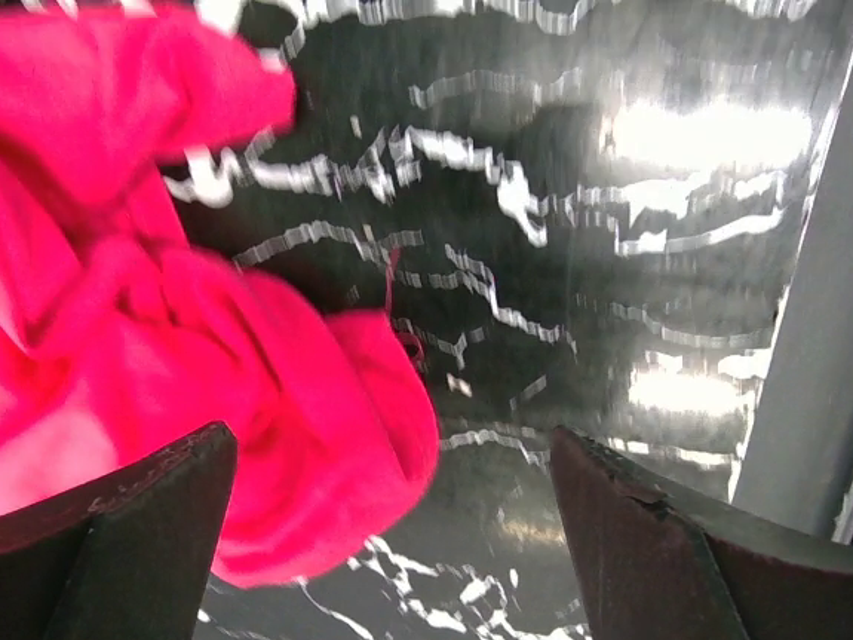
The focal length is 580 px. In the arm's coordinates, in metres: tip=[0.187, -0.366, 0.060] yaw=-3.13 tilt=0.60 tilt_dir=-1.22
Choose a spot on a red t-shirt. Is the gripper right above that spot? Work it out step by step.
Red t-shirt: at (147, 327)
Going straight down, the gripper lands at: (423, 381)
Gap right in the image ~ -0.083 m
Gap up in the image ~ 0.018 m
Image right, in the arm's axes = (cos(yaw), sin(yaw)) = (cos(-3.13), sin(-3.13)) = (-1.000, -0.012)
Image up, in the arm's axes = (-sin(yaw), cos(yaw)) = (0.012, -1.000)
Move = gap right * image right + gap up * image up = -0.083 * (-1.000, -0.012) + 0.018 * (0.012, -1.000) = (0.083, -0.017) m
New position = tip + move = (0.187, -0.366) + (0.083, -0.017) = (0.270, -0.383) m
Length of the move = sqrt(0.083**2 + (-0.017)**2) = 0.085 m
Lined up (within 0.02 m)? 0.085 >= 0.02, so no
